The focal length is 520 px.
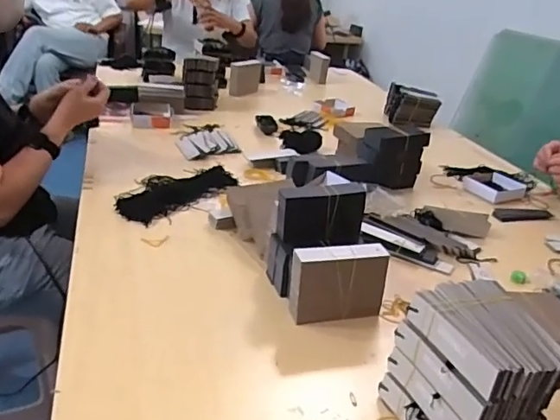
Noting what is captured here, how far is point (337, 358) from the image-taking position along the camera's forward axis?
63.9 centimetres

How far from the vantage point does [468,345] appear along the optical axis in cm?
46.3

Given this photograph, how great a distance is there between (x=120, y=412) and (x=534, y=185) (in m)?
1.10

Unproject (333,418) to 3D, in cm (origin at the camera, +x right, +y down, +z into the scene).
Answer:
(5.7, 22.5, 55.7)

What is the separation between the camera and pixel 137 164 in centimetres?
114.5

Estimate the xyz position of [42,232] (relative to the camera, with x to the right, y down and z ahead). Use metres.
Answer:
(-0.503, 0.047, 1.095)

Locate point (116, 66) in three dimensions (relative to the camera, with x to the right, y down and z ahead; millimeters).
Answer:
(-592, -517, 1869)

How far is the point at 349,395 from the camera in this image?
58.8 cm

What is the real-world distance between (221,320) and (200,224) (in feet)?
0.86

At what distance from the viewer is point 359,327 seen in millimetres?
695

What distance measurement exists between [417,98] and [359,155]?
1.727 feet

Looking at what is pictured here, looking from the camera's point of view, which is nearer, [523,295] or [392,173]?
[523,295]

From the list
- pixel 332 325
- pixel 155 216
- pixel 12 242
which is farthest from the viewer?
pixel 12 242

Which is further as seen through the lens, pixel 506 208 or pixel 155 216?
pixel 506 208

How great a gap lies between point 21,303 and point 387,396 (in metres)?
0.80

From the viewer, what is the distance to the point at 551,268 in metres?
0.90

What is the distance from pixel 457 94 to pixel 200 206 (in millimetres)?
1970

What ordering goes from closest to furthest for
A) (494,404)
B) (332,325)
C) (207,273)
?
(494,404) → (332,325) → (207,273)

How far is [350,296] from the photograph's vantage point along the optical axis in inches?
27.50

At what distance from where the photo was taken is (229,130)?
56.49 inches

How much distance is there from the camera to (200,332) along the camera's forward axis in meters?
0.66

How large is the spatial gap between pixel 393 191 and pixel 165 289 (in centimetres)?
62.1
